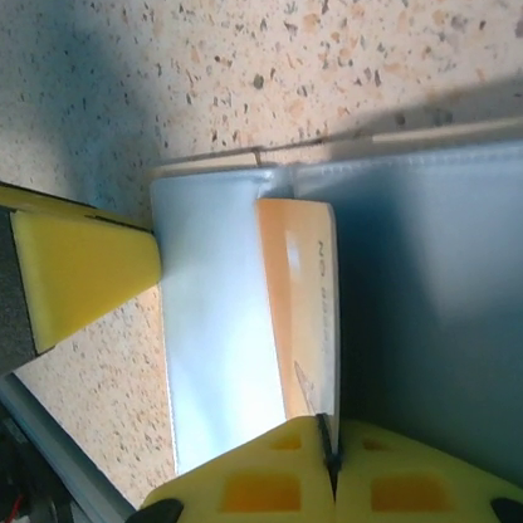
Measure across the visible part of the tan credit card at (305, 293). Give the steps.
Physical size ≈ 4.1 cm
Endpoints: (293, 199), (322, 412)
Size in pixels = √((322 - 293)² + (412 - 199)²) = 215 px
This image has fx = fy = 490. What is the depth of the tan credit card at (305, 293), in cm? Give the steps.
Distance from the camera = focal length · physical size / size in pixels = 490 · 4.1 / 215 = 9.3 cm
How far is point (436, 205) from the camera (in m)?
0.082
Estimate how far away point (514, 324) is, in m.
0.076
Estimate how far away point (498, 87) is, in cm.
7.7
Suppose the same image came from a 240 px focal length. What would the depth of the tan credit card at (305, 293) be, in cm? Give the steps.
Distance from the camera = focal length · physical size / size in pixels = 240 · 4.1 / 215 = 4.6 cm
